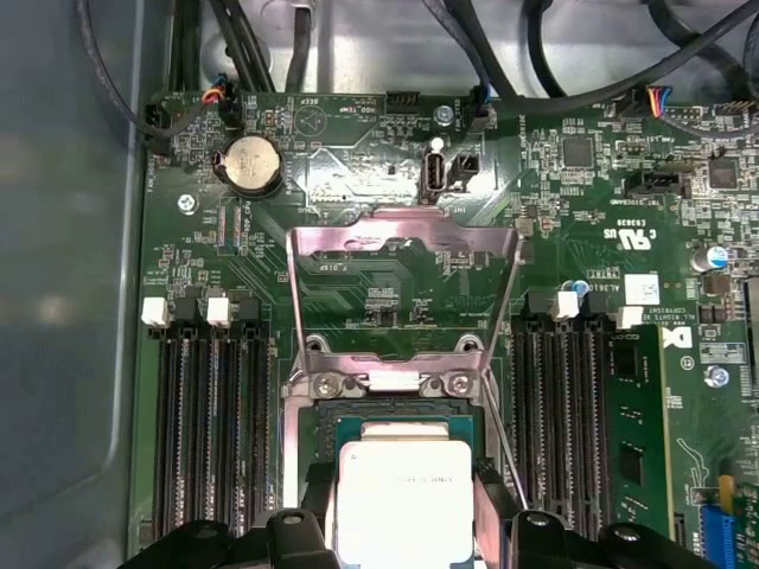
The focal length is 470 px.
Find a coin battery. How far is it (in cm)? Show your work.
Location: (252, 161)
Opposite edges: (224, 183), (278, 150)
Size in the image = √((278 - 224)² + (183 - 150)²) = 63 px
Actual size ≈ 2.2 cm
Depth = focal length · actual size / size in the image = 470 · 2.2 / 63 = 16.4 cm
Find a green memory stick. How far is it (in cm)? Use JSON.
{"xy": [629, 428], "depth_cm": 15.3}
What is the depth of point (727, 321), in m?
0.176
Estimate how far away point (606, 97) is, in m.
0.175
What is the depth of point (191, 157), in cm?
17.3
